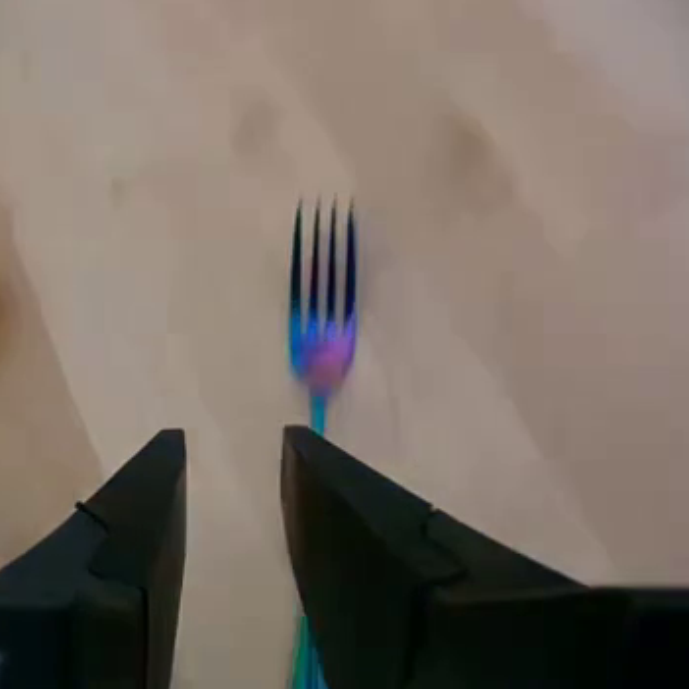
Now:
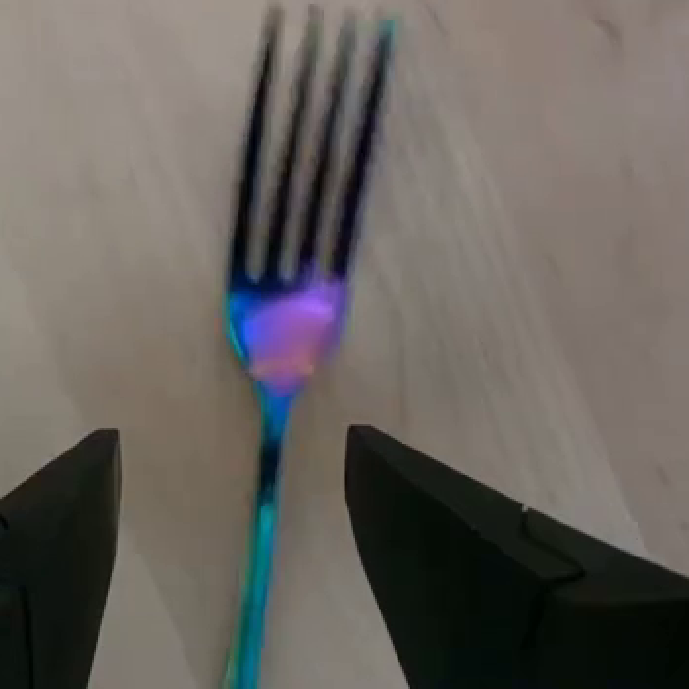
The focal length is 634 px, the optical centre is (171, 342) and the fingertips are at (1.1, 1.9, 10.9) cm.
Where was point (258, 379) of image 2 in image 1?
[307, 385]
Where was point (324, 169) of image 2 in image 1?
[332, 270]
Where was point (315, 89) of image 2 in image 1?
[322, 233]
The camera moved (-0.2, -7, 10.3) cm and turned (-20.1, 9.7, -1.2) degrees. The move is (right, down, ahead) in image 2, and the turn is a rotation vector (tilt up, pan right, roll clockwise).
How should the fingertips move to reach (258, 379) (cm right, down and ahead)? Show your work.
In image 1: (307, 385)
Lens distortion: small
Without the rotation = (307, 385) rotated by (20.1, -9.7, 1.2) degrees = (201, 160)
Shift in y = 160 - 379 = -219 px
Pixels from centre = 160 - 342 = -182 px
Depth = (focal length * move down - pixels from centre * move ahead) / shift = (634 * (-7) - (-182) * 10.3) / (-219) = (-4438 - (-1874.6)) / (-219) = -2563.4 / (-219) = 11.7 cm
Right of the camera = (x - centre x) * depth / focal length = (258 - 171) * 11.7 / 634 = 1.6 cm
Down from the camera = (y - centre y) * depth / focal length = (379 - 342) * 11.7 / 634 = 0.7 cm
Offset = (right, down, depth) - fingertips = (1.6, 0.7, 11.7) - (1.1, 1.9, 10.9) = (0.5, -1.2, 0.8) cm
Between the fingers? maybe
